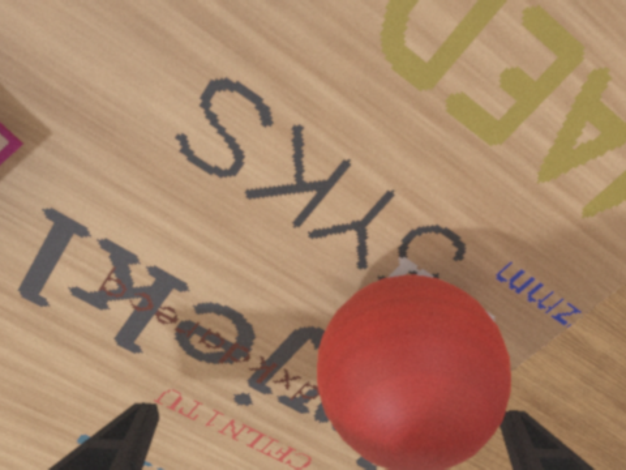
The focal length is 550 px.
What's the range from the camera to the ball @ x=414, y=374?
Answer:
0.095 m
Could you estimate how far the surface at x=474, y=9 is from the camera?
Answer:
0.096 m
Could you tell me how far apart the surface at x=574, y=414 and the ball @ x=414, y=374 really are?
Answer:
1.398 m
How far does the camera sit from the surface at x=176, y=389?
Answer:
0.150 m
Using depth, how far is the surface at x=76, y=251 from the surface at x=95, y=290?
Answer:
0.011 m
